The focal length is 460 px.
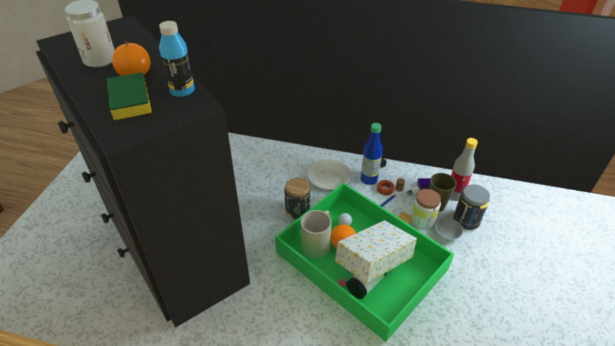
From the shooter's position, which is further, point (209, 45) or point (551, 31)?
point (209, 45)

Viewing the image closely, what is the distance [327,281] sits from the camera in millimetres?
1227

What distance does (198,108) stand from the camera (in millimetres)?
880

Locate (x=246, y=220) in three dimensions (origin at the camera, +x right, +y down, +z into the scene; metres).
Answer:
(-0.193, 0.148, 1.457)

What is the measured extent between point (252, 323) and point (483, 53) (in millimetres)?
1137

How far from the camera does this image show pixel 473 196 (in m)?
1.361

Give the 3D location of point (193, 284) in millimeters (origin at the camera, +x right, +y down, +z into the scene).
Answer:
(-278, 273, 1136)

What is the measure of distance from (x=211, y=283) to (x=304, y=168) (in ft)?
1.924

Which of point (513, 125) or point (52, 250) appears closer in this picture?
point (52, 250)

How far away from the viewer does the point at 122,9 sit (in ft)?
5.878

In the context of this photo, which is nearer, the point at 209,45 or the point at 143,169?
the point at 143,169

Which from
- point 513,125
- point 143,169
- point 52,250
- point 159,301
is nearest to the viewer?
point 143,169

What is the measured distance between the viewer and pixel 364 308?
3.799 feet

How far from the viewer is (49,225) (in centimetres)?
143.7

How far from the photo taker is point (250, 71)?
184.1 cm

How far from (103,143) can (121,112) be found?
0.073 meters

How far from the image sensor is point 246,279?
126.6 cm

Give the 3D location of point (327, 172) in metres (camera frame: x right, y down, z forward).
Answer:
(0.068, -0.001, 1.606)

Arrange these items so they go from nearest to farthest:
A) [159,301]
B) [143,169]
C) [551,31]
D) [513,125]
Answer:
[143,169] → [159,301] → [551,31] → [513,125]

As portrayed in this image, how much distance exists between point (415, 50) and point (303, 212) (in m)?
0.694

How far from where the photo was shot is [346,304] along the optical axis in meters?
1.219

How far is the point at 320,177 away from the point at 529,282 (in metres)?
0.708

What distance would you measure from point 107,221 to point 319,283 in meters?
0.573
